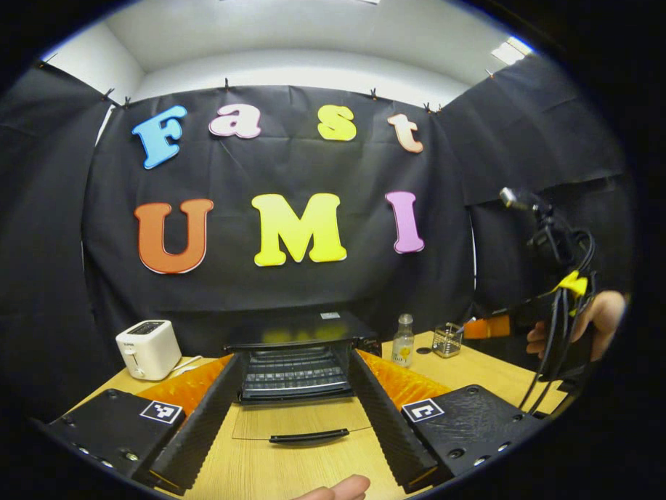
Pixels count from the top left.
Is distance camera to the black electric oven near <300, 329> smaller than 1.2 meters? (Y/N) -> Y
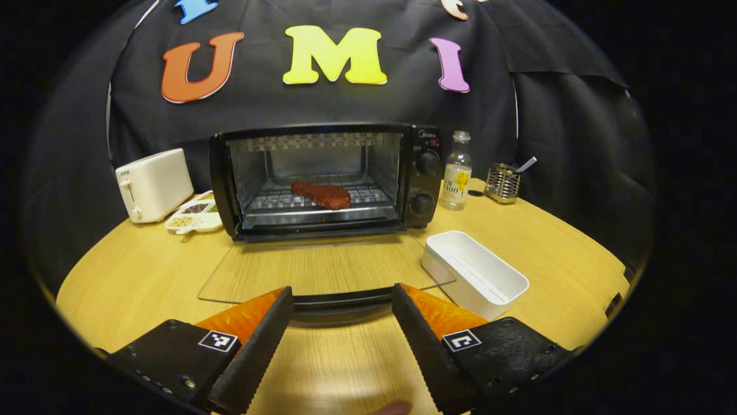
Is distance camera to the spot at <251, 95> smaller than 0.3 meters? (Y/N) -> N
